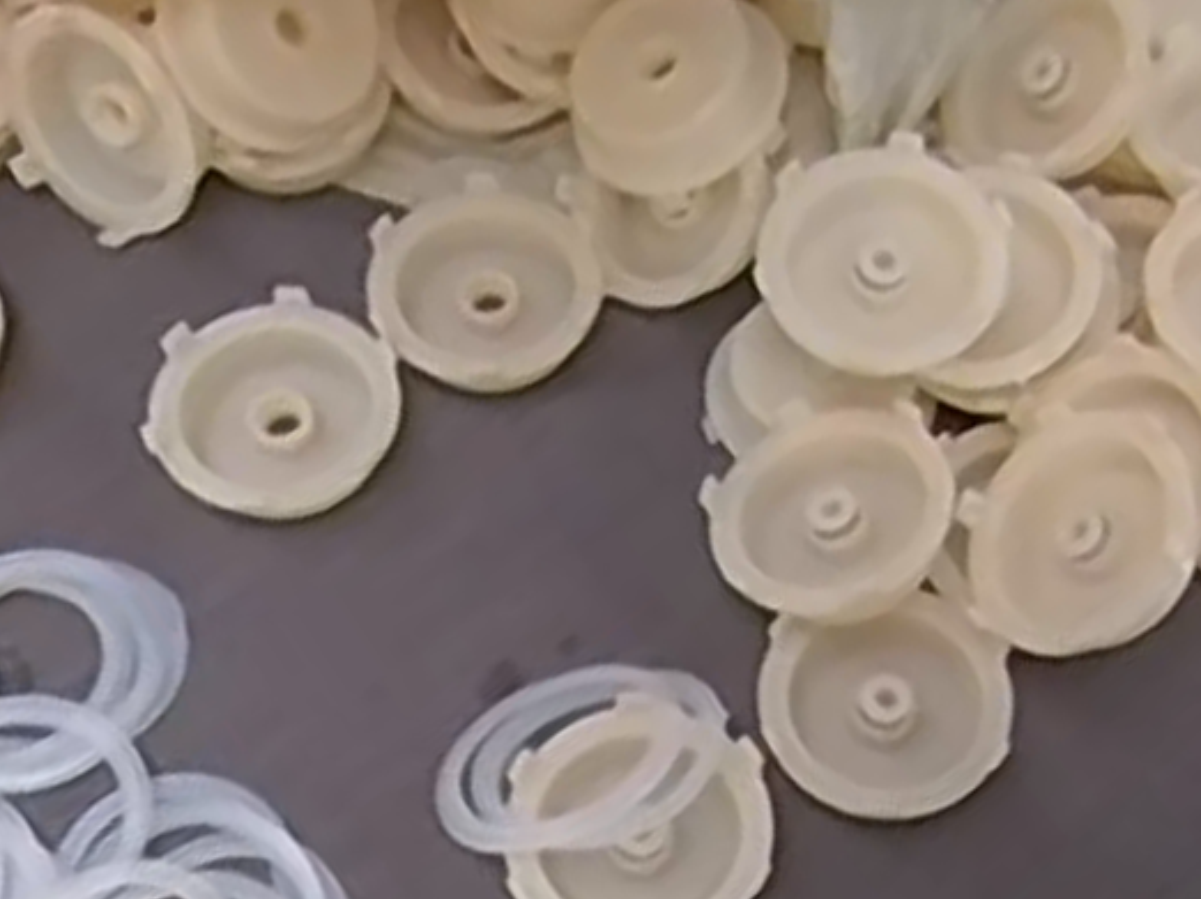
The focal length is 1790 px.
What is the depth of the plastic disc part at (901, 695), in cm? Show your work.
Endpoints: (756, 704), (1014, 704)
Actual span ~ 5.6 cm
Span in the image = 1014 - 756 = 258 px
Depth = focal length * actual span / span in the image = 1790 * 5.6 / 258 = 38.9 cm
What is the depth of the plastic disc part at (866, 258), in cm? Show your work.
Endpoints: (754, 259), (1009, 258)
Actual span ~ 5.6 cm
Span in the image = sqrt((1009 - 754)**2 + (259 - 258)**2) = 255 px
Depth = focal length * actual span / span in the image = 1790 * 5.6 / 255 = 39.3 cm
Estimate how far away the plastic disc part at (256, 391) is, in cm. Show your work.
Endpoints: (147, 404), (402, 404)
Actual span ~ 5.9 cm
Span in the image = 402 - 147 = 255 px
Depth = focal length * actual span / span in the image = 1790 * 5.9 / 255 = 41.4 cm
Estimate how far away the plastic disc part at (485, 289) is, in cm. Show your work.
Endpoints: (365, 289), (603, 289)
Actual span ~ 5.8 cm
Span in the image = 603 - 365 = 238 px
Depth = focal length * actual span / span in the image = 1790 * 5.8 / 238 = 43.6 cm
